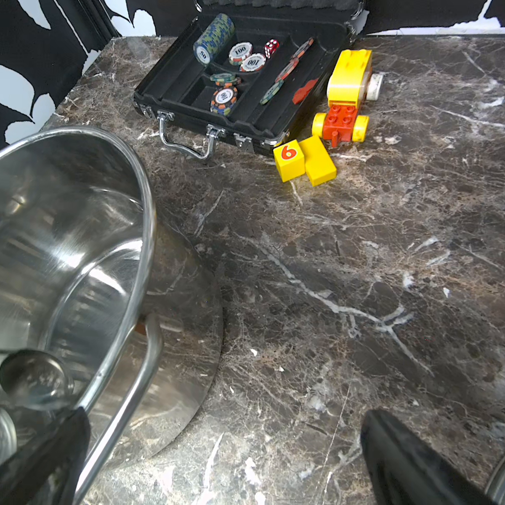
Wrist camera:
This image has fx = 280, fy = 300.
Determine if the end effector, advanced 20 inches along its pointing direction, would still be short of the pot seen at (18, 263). No.
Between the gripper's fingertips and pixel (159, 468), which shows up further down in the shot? Pixel (159, 468).
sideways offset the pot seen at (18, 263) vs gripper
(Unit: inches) Left 8.8 inches.
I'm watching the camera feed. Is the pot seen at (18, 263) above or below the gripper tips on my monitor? Above.
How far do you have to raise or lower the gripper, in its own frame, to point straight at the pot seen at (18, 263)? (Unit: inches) Down 2.1 inches.
